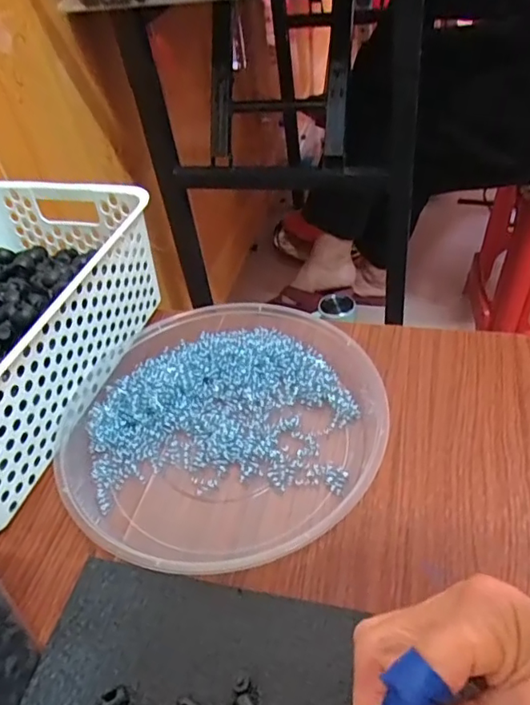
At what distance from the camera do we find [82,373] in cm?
43.6

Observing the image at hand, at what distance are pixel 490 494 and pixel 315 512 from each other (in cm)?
11.6

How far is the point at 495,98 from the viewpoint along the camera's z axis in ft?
2.46

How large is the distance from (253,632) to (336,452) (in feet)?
0.45

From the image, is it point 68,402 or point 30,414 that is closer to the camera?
point 30,414

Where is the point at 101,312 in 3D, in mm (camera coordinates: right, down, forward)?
(-132, -33, 444)

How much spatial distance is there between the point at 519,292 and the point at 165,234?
2.069 feet

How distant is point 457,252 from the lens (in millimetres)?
1511

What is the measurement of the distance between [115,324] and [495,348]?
320 mm

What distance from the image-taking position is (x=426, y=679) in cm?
20.5

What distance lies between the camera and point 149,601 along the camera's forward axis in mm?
330

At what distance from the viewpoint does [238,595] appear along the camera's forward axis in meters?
0.33

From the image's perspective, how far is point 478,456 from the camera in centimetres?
38.7

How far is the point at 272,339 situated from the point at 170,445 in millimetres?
124

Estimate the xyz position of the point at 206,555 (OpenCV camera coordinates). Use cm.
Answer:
(-3.8, 13.2, 35.6)

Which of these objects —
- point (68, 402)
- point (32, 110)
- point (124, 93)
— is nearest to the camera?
point (68, 402)

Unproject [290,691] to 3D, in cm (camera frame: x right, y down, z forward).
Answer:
(1.3, 17.9, 29.0)

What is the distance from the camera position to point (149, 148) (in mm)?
812

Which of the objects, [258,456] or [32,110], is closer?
[258,456]

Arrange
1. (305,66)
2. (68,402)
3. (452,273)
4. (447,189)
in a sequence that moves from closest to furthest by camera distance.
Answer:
1. (68,402)
2. (447,189)
3. (452,273)
4. (305,66)

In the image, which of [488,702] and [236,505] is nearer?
[488,702]

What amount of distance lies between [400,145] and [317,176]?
0.399 ft

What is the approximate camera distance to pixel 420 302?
129.0 cm
